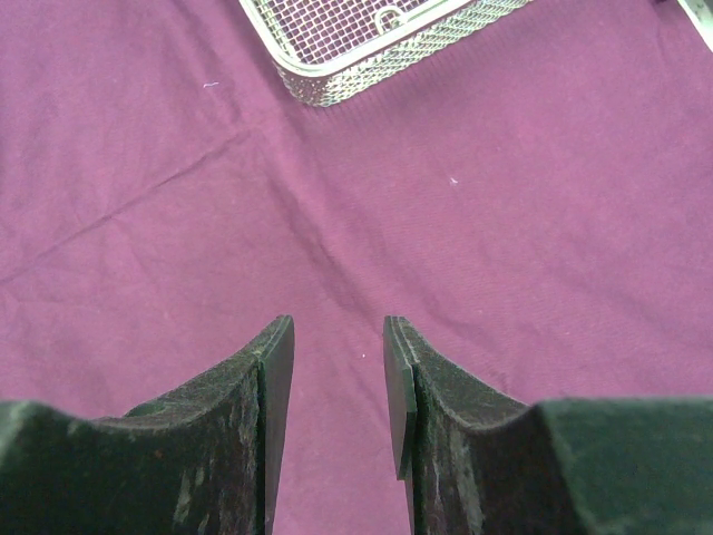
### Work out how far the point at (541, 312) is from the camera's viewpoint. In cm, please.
29.3 centimeters

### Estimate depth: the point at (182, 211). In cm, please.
29.0 centimeters

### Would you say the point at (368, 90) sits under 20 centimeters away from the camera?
no

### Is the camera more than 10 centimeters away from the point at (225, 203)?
yes

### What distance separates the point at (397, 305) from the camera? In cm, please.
29.1 centimeters

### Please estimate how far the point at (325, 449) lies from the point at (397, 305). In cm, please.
10.6 centimeters

